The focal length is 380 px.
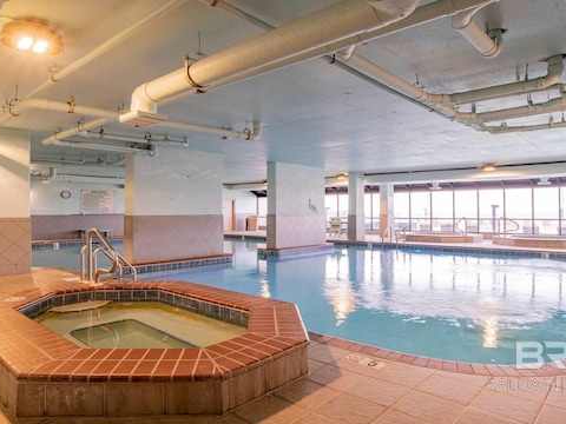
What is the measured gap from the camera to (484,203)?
17.9 meters

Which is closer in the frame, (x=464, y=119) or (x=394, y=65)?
(x=394, y=65)

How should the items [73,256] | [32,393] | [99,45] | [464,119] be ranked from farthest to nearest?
[73,256]
[464,119]
[99,45]
[32,393]

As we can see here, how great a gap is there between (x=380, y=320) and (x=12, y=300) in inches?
158

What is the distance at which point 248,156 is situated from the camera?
9849mm

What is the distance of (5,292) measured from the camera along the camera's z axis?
16.0 feet

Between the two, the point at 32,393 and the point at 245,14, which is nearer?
the point at 32,393

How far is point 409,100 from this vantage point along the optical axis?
4.77 m

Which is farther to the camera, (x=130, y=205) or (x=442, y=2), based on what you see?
(x=130, y=205)

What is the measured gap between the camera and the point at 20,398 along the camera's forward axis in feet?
6.27

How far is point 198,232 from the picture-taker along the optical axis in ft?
29.4

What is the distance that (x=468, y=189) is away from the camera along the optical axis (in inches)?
704

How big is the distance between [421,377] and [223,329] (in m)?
1.74

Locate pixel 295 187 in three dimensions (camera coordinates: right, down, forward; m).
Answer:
(0.36, -0.73, 11.49)

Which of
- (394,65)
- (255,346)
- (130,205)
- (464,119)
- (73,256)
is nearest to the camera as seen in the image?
(255,346)

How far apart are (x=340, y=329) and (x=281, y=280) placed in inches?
122

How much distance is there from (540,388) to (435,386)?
2.05 feet

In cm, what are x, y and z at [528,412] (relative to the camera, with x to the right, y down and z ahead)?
(130, 107, 210)

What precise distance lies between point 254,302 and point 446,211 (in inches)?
699

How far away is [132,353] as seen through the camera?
7.30 feet

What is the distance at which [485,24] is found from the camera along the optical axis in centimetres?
302

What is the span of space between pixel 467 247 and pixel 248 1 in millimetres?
11372

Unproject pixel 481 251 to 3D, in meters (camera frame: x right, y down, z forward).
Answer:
(5.88, 1.17, 11.66)
